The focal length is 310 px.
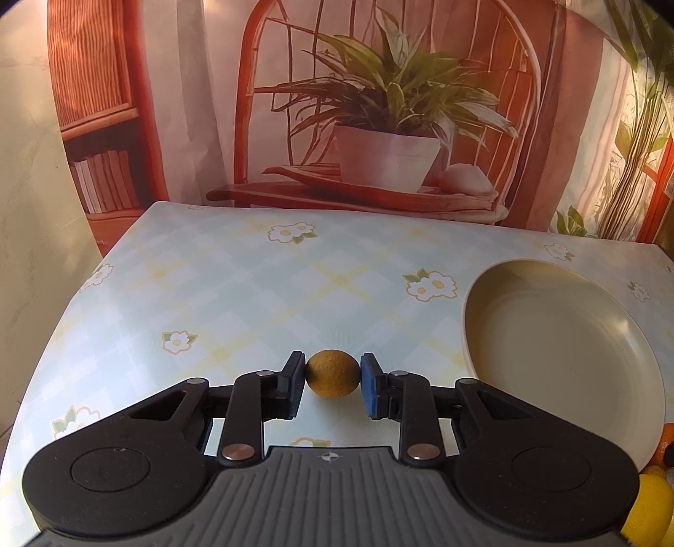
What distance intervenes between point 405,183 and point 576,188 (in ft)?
1.09

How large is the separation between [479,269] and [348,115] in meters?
0.25

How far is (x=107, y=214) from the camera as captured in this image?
1.429 ft

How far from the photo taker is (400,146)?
0.38 meters

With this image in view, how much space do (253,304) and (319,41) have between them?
30.9 cm

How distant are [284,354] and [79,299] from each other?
20.9 cm

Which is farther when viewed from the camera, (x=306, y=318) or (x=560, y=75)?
(x=560, y=75)

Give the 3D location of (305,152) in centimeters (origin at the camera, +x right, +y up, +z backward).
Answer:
(-3.4, 18.0, -40.0)

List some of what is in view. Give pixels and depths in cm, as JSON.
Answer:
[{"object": "plate", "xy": [548, 337], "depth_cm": 20.6}, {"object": "small brown-yellow fruit", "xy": [332, 373], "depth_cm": 14.2}]

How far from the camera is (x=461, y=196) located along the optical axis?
1.390 ft

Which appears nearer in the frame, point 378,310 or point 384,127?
point 378,310

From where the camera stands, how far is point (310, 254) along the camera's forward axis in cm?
27.9

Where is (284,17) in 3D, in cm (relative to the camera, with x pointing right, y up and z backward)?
(-5.3, 31.3, -26.4)

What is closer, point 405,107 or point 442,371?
point 442,371

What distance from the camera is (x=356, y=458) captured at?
0.06m

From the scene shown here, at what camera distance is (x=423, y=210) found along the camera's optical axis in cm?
43.9

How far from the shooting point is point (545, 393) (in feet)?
0.57

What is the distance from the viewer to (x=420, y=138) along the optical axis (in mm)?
370
